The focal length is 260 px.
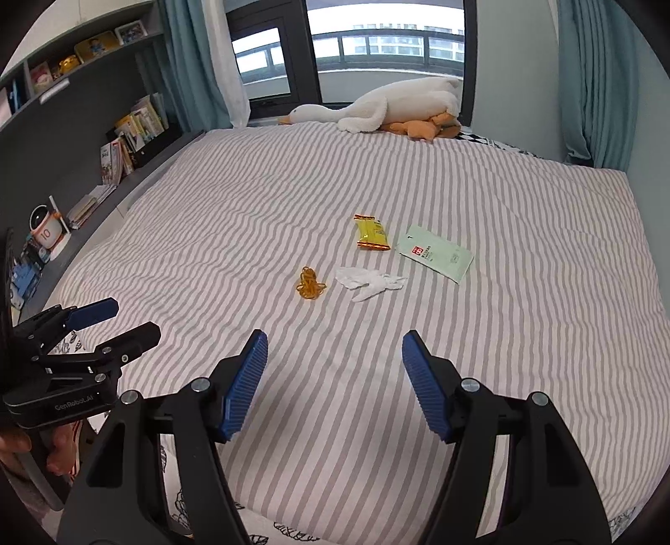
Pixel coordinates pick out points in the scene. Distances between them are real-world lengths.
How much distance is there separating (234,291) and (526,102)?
4.085 feet

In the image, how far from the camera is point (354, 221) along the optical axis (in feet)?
1.844

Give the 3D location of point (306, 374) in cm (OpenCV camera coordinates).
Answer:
(-4.2, 15.6, 36.2)

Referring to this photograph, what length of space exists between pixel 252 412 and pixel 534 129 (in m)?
1.334

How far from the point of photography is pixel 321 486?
0.237 metres

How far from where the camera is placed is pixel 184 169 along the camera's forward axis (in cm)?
84.0

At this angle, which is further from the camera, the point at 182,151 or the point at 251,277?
the point at 182,151

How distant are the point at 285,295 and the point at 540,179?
0.773 meters

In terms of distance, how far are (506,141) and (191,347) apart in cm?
132.7

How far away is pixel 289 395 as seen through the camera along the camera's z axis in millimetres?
332

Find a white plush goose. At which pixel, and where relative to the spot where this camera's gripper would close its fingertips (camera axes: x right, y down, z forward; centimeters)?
(377, 105), offset (14.9, -61.5, 63.4)

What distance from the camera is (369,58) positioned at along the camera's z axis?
2385mm

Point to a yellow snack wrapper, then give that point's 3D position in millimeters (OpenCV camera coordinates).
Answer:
[370, 232], at (72, -73, 501)

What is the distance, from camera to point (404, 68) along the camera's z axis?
2.343m

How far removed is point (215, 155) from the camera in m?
0.851

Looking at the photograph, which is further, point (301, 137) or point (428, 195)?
point (301, 137)

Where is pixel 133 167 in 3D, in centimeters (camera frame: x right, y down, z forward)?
(-103.5, -52.9, 95.1)

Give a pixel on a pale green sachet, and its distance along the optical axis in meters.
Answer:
(435, 253), 0.473 meters

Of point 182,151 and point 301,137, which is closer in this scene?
point 301,137

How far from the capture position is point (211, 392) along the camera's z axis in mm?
74

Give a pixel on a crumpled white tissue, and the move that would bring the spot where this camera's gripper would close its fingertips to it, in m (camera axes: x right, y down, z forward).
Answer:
(368,281), offset (0.060, -0.015, 0.330)
